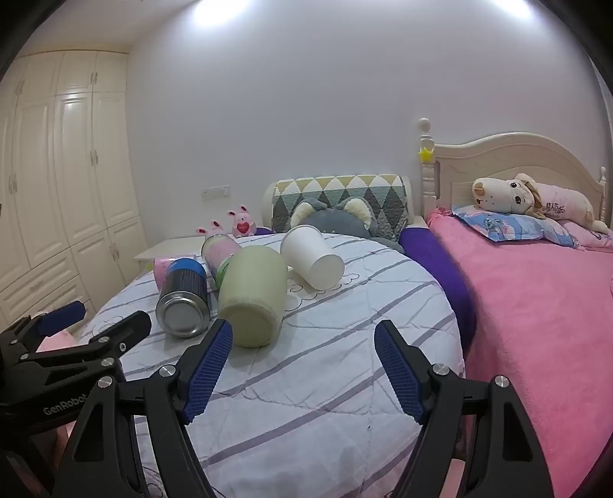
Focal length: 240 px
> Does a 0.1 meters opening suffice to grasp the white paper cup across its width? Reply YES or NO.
YES.
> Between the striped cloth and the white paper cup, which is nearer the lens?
It's the striped cloth.
